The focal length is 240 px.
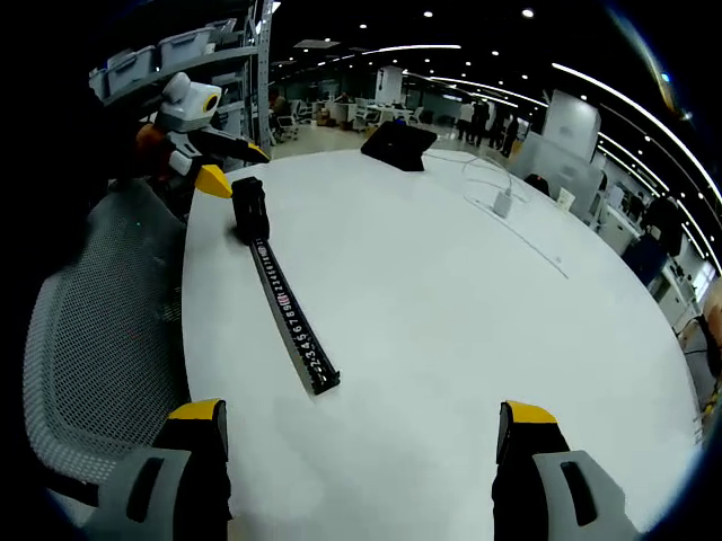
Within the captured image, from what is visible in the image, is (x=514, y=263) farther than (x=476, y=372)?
Yes

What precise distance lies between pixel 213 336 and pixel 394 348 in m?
0.184

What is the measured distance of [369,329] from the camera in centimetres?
23.5

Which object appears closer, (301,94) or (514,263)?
(514,263)

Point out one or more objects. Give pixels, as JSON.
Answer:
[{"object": "mesh chair", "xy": [103, 339]}]

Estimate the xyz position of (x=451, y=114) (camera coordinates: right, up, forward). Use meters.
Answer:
(1.979, 3.850, 4.083)

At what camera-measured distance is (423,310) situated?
0.257m

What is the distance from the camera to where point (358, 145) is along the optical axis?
2839 millimetres

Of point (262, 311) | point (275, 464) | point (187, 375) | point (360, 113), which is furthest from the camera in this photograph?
point (360, 113)

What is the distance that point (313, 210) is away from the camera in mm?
391

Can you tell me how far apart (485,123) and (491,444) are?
5.856 m

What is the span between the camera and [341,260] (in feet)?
0.995

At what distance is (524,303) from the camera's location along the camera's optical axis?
0.280m

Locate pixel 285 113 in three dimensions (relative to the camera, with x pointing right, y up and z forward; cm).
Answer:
(-115.4, 256.9, 274.0)

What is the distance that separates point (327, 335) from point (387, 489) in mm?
152

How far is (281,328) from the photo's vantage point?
0.225 m

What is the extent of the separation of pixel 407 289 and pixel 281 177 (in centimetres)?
41.7

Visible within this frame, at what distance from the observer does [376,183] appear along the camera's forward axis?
500mm
